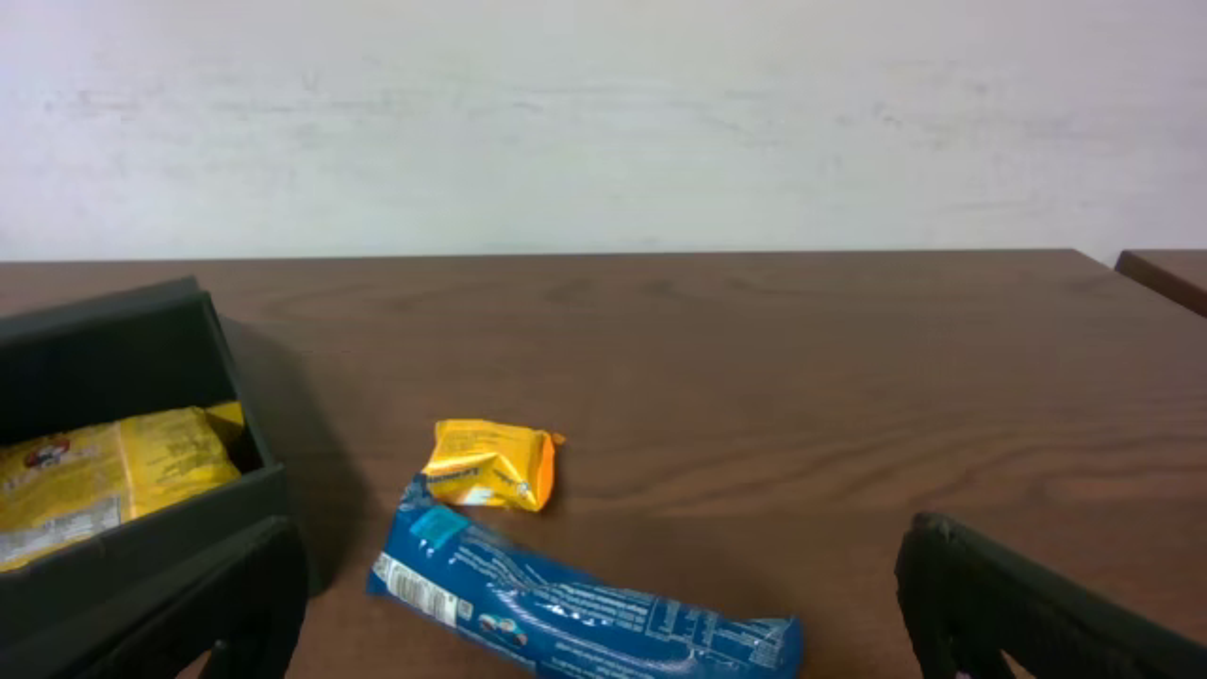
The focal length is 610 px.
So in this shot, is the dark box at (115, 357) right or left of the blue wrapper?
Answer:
Left
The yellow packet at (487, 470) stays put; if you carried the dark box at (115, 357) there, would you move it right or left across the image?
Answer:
Right
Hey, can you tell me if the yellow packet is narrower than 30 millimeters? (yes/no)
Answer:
No
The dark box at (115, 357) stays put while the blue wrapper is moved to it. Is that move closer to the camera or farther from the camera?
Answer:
Farther
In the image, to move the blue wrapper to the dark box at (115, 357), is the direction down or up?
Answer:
Up
